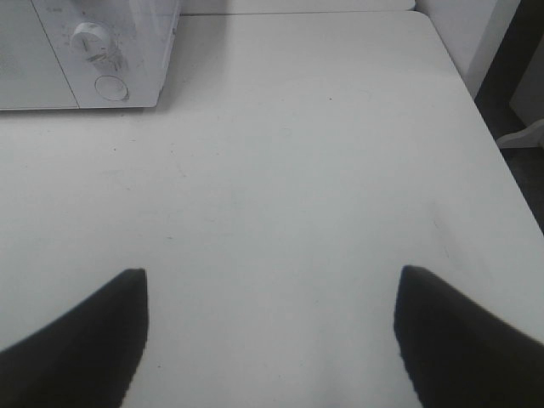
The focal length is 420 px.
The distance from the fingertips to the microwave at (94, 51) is 403 mm.
